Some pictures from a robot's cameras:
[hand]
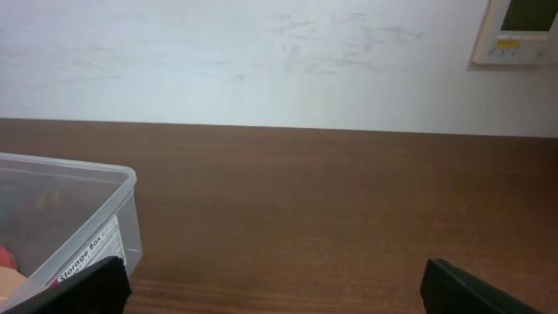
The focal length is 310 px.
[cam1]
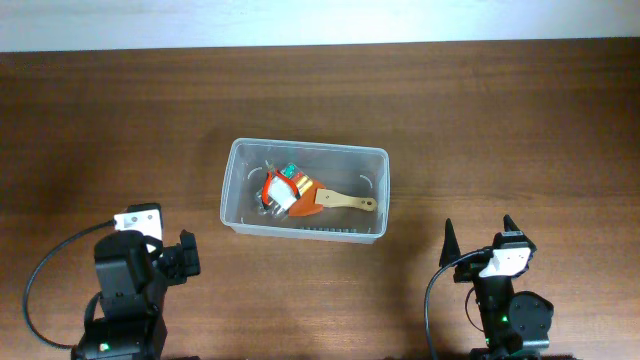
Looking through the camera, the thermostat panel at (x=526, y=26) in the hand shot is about 52.1 cm away.
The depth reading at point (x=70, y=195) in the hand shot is 30.2 cm.
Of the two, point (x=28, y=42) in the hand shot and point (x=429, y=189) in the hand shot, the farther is point (x=28, y=42) in the hand shot.
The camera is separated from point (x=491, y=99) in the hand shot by 59.7 cm.
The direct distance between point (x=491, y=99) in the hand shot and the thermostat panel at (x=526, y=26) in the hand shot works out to 13.2 cm.
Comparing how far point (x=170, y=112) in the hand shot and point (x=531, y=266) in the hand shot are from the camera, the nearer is point (x=531, y=266) in the hand shot.
